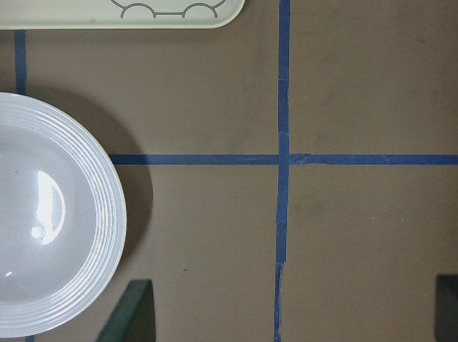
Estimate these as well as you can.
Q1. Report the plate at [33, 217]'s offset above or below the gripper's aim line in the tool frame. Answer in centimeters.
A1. You'd move 6.3 centimeters down.

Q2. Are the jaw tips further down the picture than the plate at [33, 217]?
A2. Yes.

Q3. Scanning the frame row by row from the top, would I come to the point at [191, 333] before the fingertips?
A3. No.

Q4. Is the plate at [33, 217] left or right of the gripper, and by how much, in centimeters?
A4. Probably 22.3 centimeters left.

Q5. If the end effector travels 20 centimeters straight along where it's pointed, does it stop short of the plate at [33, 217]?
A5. Yes

